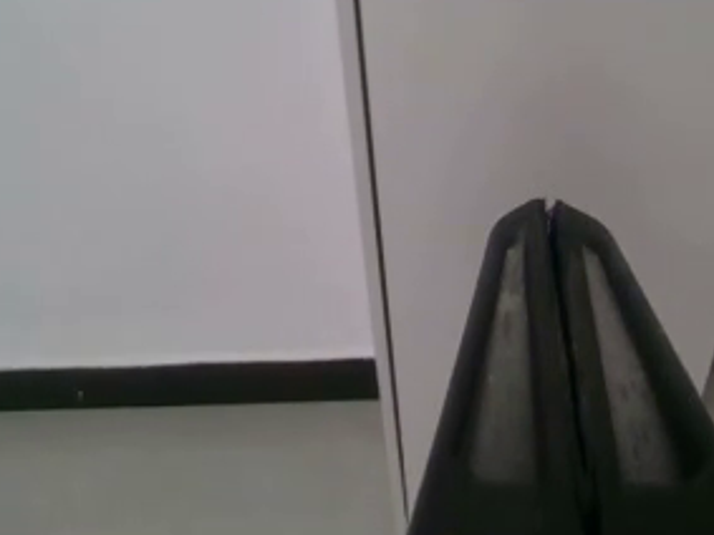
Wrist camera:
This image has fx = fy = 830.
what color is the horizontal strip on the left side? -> It's black or very dark.
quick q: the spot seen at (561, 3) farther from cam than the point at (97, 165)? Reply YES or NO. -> NO
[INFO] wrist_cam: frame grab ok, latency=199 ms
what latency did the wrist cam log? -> 199 ms
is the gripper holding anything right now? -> No, nothing visible
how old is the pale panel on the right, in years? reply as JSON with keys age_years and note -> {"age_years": null, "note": "can't tell the panel's age from a photo"}
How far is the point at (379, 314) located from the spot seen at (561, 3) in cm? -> 21.9 centimeters
